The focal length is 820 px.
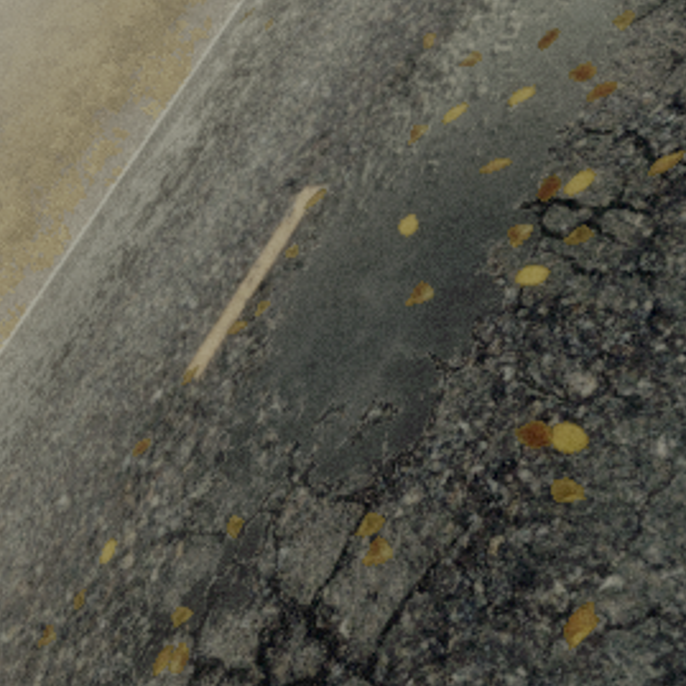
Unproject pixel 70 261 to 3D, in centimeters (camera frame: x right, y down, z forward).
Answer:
(-277, -82, 787)

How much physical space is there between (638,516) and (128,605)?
8.36 feet

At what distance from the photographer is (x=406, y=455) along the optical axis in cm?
375

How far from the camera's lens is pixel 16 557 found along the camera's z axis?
16.8 ft

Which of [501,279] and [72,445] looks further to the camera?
[72,445]

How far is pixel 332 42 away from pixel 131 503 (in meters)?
4.03

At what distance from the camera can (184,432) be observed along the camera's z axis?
4.79 m

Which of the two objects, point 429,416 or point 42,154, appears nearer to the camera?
point 429,416

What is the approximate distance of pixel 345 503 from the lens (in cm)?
377

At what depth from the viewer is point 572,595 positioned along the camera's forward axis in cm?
301

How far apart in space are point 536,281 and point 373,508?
1245 mm

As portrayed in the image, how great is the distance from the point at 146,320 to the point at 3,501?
1.73 metres

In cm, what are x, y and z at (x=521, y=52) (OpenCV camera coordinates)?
(94, -164, 499)

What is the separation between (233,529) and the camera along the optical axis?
4.05m

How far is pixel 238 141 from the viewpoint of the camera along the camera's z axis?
6.72m

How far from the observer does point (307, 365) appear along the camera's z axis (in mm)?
4485

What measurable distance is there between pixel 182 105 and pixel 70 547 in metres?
5.09

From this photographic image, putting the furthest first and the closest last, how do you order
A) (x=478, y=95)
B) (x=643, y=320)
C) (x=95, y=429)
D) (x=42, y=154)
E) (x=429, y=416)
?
1. (x=42, y=154)
2. (x=95, y=429)
3. (x=478, y=95)
4. (x=429, y=416)
5. (x=643, y=320)

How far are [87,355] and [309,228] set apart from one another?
2191 mm

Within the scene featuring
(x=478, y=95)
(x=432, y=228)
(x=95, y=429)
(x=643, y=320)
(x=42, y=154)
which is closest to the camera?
(x=643, y=320)

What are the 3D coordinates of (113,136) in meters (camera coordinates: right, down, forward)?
(-2.87, -2.55, 9.81)

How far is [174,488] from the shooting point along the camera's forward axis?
14.9 feet

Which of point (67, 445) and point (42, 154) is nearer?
point (67, 445)
